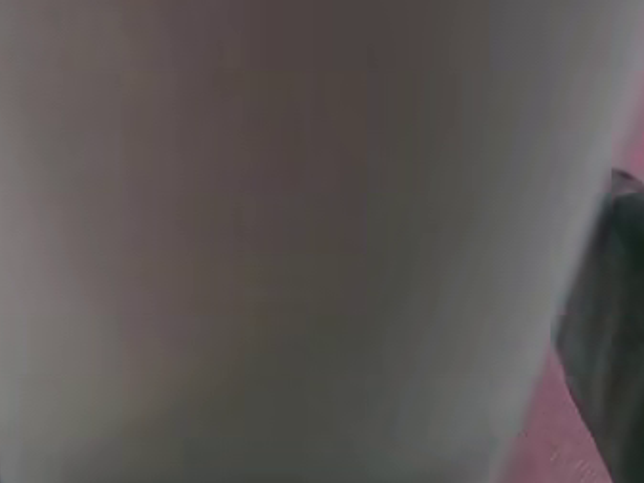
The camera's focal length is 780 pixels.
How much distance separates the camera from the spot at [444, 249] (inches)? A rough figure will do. The spot at [444, 249] sits about 2 inches away.
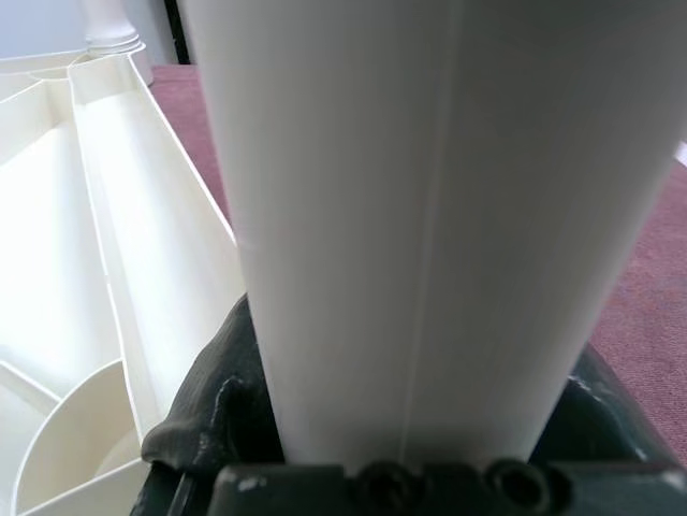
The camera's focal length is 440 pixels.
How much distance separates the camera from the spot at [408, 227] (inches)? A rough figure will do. The spot at [408, 227] sits about 2 inches away.
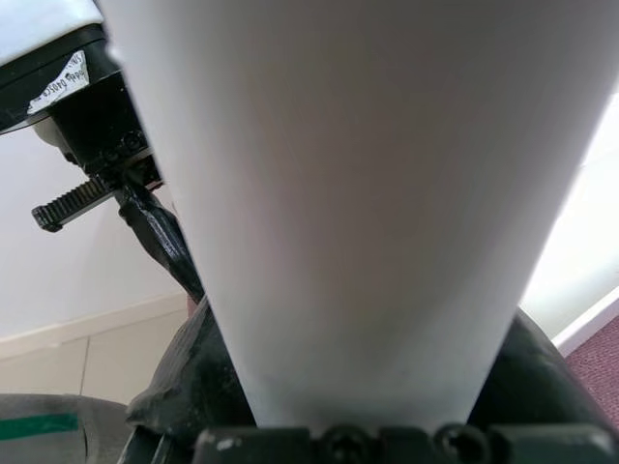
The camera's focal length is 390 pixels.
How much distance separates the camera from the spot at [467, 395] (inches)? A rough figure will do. The spot at [467, 395] sits about 3 inches away.
